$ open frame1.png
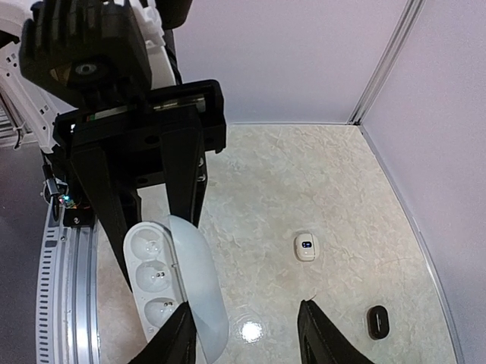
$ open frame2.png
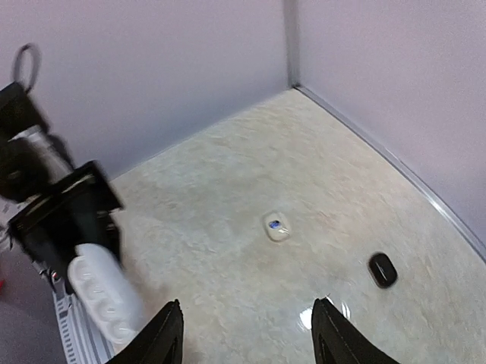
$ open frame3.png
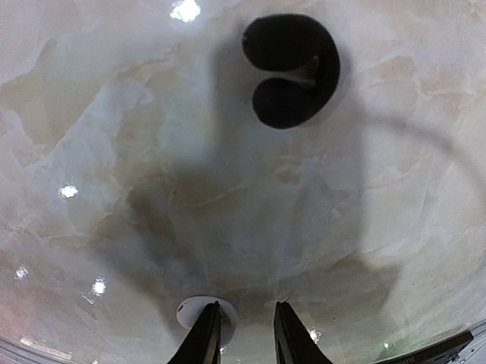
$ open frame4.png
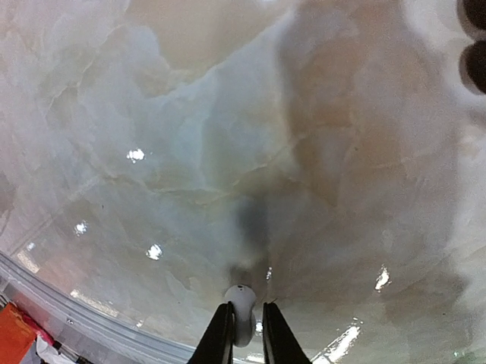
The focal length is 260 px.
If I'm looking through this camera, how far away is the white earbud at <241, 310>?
9.1 cm

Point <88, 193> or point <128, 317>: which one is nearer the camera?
point <88, 193>

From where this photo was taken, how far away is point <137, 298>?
13.7 cm

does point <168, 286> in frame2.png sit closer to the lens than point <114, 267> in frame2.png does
no

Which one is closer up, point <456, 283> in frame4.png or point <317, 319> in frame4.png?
point <456, 283> in frame4.png

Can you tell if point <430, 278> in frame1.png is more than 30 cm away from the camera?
yes

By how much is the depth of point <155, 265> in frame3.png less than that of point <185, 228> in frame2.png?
42.7 cm

